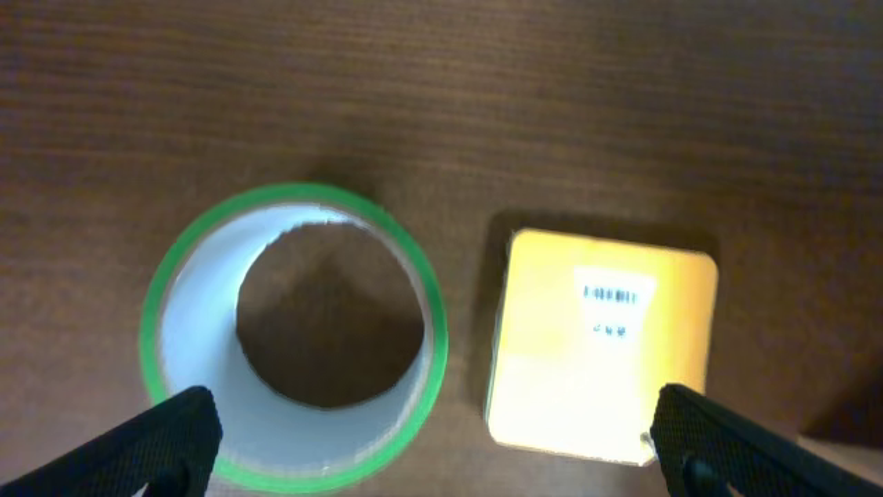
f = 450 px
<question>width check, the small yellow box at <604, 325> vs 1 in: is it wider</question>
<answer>Yes.</answer>
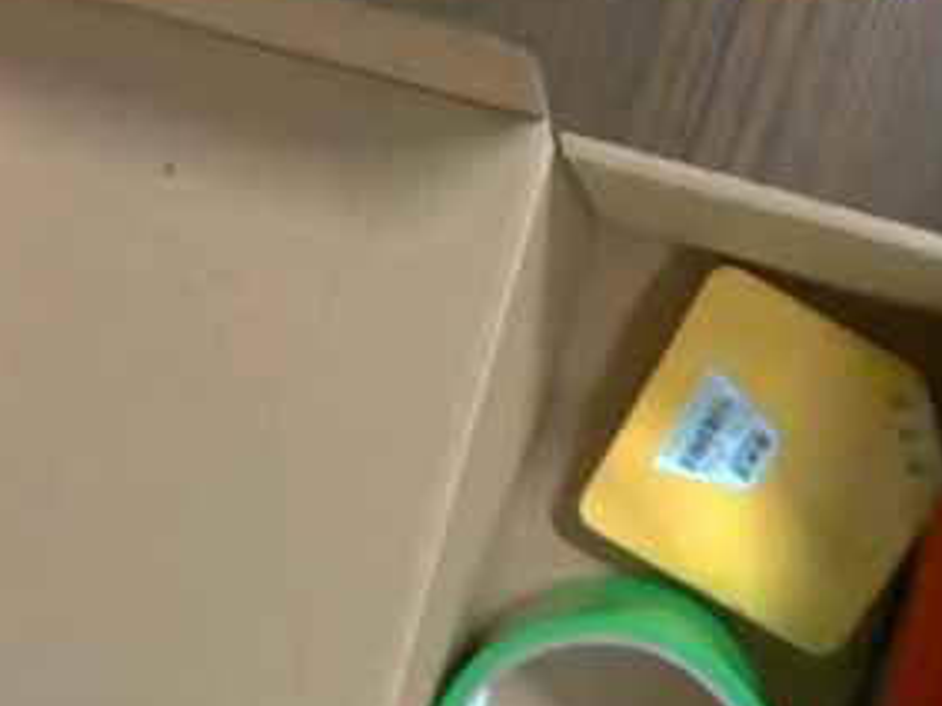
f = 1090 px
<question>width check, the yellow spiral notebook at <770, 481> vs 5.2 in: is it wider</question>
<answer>No.</answer>
